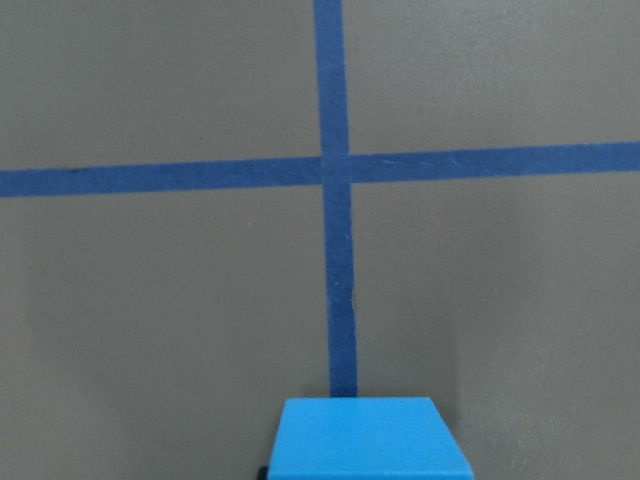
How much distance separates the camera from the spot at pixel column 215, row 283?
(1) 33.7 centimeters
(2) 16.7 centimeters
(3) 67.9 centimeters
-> 2
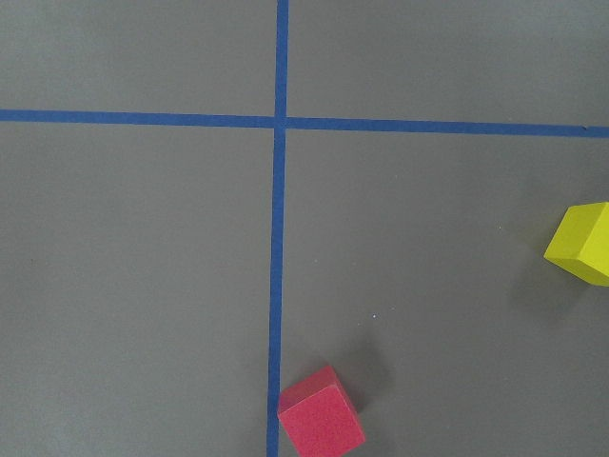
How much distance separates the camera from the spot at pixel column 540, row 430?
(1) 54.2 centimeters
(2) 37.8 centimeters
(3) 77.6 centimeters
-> 2
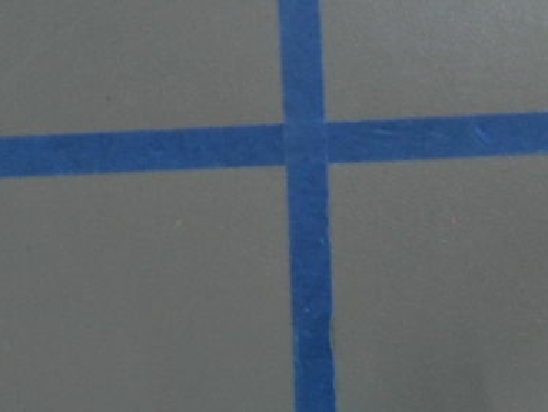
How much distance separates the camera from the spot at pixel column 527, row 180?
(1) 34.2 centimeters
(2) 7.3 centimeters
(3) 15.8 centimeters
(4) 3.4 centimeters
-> 3
